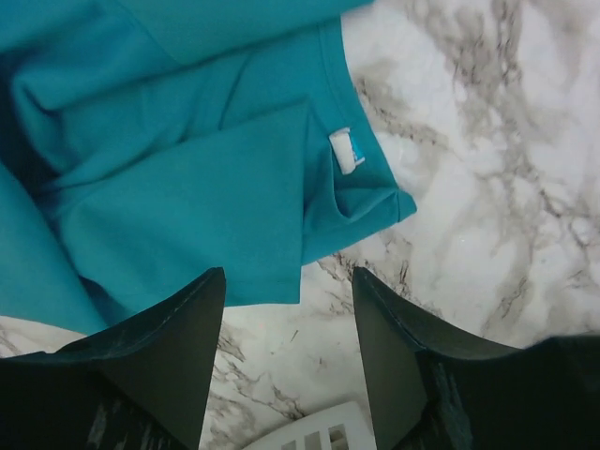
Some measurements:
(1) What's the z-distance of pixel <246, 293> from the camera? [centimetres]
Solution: Looks like 24.8 cm.
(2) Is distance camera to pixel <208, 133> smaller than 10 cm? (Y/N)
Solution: N
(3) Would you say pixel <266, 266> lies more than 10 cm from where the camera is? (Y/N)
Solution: Y
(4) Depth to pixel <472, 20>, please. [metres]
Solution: Estimated at 0.206 m.
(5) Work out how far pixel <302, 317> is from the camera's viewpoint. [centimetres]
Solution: 29.0 cm or so.
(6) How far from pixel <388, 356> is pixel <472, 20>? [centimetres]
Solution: About 20.3 cm.
